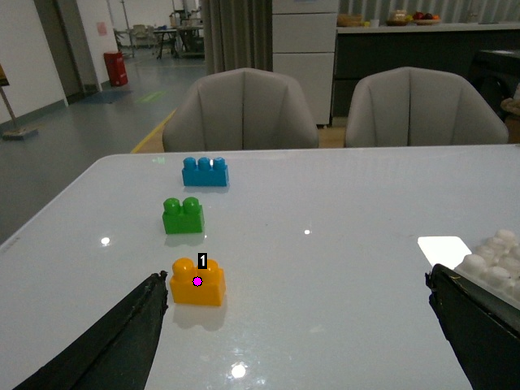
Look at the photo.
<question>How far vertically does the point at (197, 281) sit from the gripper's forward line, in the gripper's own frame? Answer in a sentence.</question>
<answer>Measured in the wrist cam image, the point at (197, 281)'s vertical distance from the end effector's aim line is 217 mm down.</answer>
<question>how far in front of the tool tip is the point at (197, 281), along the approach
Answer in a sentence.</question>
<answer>The approach depth from the fingertips to the point at (197, 281) is about 217 mm.</answer>
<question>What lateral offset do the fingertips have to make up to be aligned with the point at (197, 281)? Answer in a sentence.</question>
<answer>For the fingers to line up with the point at (197, 281), the hand should shift 86 mm to the left.</answer>
